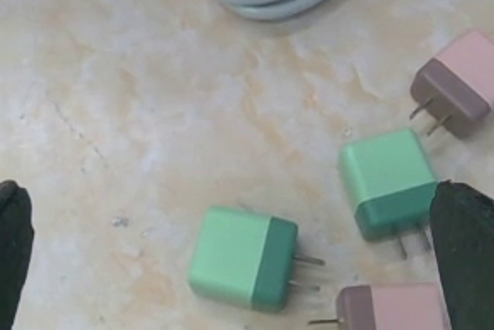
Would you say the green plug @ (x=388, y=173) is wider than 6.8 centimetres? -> no
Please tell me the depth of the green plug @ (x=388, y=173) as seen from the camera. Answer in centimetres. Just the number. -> 36
